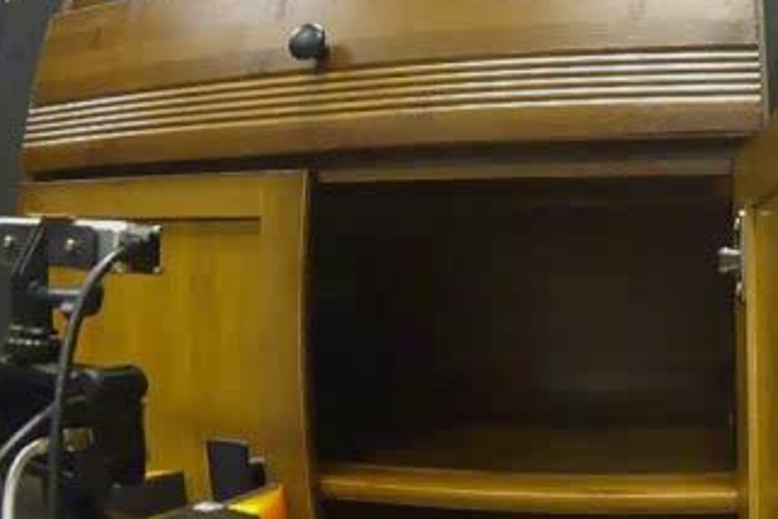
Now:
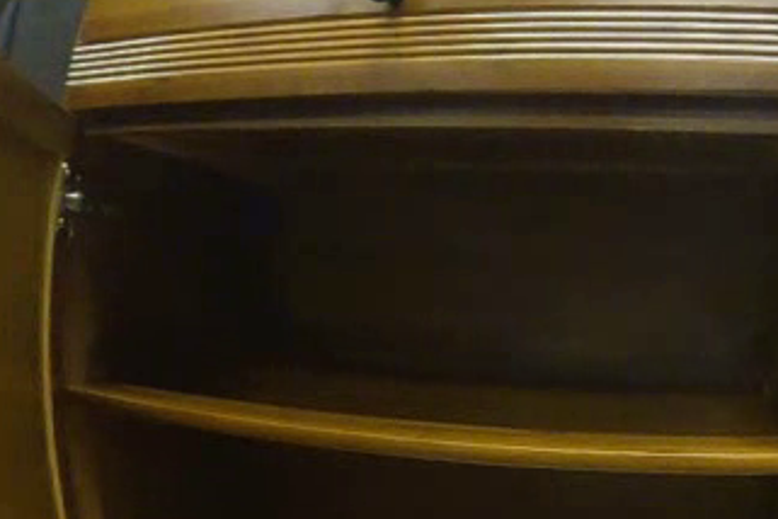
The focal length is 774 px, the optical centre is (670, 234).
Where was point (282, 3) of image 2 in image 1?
[217, 62]
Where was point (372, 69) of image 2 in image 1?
[303, 126]
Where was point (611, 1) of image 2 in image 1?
[531, 47]
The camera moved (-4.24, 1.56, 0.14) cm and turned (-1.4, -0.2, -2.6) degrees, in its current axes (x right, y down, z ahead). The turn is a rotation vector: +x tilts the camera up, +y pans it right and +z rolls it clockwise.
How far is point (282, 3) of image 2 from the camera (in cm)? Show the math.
Same point in image 1: (217, 62)
Lens distortion: too large to triangulate
Depth by eye ≈ 44.8 cm
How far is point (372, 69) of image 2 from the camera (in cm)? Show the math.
Same point in image 1: (303, 126)
Lens distortion: too large to triangulate
Depth by eye ≈ 44.2 cm
